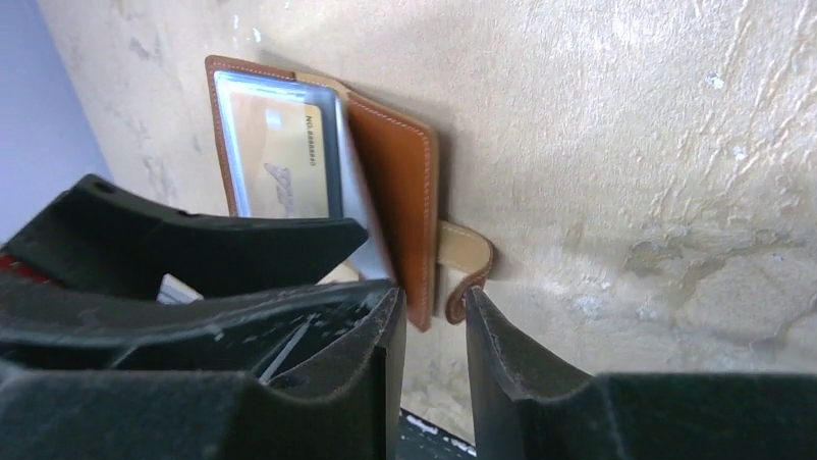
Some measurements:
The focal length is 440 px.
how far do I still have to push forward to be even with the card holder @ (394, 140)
~2.7 in.
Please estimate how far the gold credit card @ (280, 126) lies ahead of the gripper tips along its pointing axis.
~4.1 in.
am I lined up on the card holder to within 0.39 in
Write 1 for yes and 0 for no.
0
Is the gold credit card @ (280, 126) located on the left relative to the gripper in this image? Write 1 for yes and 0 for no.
1
